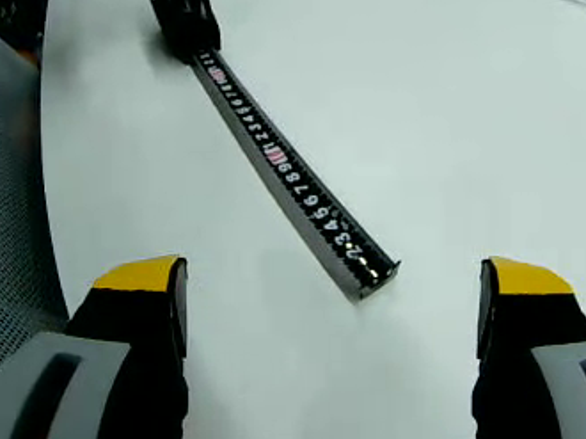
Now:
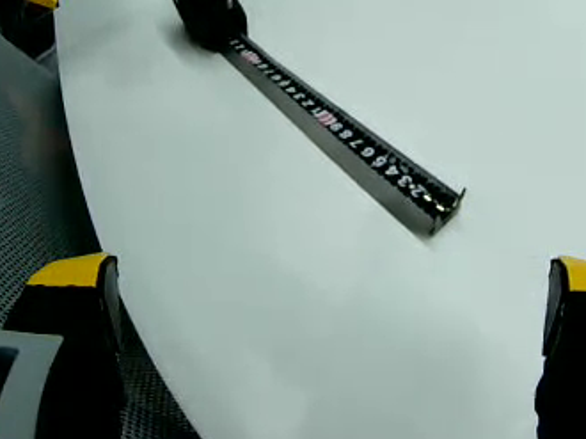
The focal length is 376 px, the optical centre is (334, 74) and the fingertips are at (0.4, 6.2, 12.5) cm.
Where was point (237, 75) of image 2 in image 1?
[202, 93]
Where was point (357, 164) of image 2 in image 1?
[297, 213]
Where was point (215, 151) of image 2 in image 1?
[167, 175]
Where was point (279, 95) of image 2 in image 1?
[236, 122]
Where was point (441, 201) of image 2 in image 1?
[375, 267]
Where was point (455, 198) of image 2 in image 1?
[390, 266]
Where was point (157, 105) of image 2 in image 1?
[122, 118]
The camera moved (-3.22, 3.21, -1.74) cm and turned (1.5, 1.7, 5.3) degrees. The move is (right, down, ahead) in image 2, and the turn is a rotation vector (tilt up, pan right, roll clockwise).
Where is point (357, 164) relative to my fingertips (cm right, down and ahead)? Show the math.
In image 1: (297, 213)
Lens distortion: too large to triangulate
Depth by eye ≈ 21.7 cm
Right of the camera = (x − centre x) × depth / focal length = (357 − 334) × 21.7 / 376 = 1.3 cm
Down from the camera = (y − centre y) × depth / focal length = (164 − 74) × 21.7 / 376 = 5.2 cm
Offset = (right, down, depth) − fingertips = (1.3, 5.2, 21.7) − (0.4, 6.2, 12.5) = (0.9, -1.0, 9.2) cm
If I closed now, would that point be between the fingertips? no
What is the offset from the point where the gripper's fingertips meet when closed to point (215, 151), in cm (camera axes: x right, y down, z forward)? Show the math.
In image 1: (167, 175)
Lens distortion: too large to triangulate
Depth by eye ≈ 24.1 cm
Right of the camera ≈ -8.0 cm
Down from the camera ≈ 5.2 cm
Offset = (right, down, depth) − fingertips = (-8.0, 5.2, 24.1) − (0.4, 6.2, 12.5) = (-8.4, -1.0, 11.6) cm
If I closed now, would that point be between the fingertips? no
